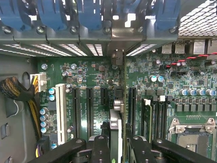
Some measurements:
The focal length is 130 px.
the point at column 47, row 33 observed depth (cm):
8
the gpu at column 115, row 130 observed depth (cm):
13
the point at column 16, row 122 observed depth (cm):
16
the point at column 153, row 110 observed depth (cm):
20
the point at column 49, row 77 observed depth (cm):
19
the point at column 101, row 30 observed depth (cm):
8
